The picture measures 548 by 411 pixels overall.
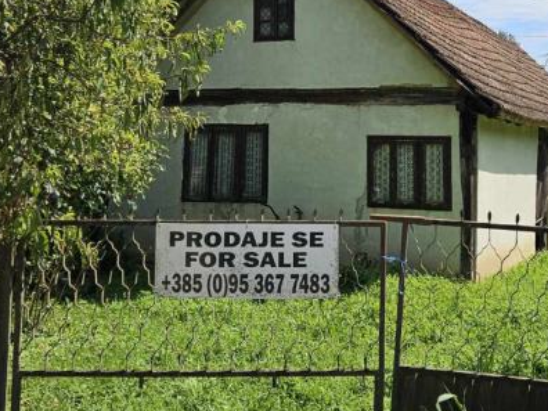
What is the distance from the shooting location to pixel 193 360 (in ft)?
25.9

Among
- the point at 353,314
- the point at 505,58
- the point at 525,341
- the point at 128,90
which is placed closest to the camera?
the point at 128,90

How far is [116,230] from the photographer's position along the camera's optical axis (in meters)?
14.4

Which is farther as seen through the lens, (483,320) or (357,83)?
(357,83)

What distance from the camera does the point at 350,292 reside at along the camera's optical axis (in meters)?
11.1

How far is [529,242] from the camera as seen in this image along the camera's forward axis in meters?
14.9

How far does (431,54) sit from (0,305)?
7.76m

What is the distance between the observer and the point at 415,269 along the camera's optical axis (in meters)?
12.1

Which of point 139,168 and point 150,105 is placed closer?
point 150,105

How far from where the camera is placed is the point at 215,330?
8781mm

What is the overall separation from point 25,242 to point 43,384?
1862 mm

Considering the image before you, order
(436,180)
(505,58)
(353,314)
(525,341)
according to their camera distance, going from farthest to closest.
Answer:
1. (505,58)
2. (436,180)
3. (353,314)
4. (525,341)

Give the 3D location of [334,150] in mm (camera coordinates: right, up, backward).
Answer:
(976, 895, -13337)

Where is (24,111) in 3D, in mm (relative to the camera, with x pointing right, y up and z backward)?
(-1359, 530, -4766)

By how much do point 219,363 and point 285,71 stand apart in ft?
22.9

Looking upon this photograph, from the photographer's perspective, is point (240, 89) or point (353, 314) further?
point (240, 89)

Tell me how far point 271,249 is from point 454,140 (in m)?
7.11

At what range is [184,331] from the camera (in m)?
8.79

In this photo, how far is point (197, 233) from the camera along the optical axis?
587 centimetres

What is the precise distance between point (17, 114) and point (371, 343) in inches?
167

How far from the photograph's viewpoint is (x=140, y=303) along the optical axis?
10551 millimetres

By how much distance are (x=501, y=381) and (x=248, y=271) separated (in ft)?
6.05

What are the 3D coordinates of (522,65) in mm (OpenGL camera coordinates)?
(5823, 3265, -18760)
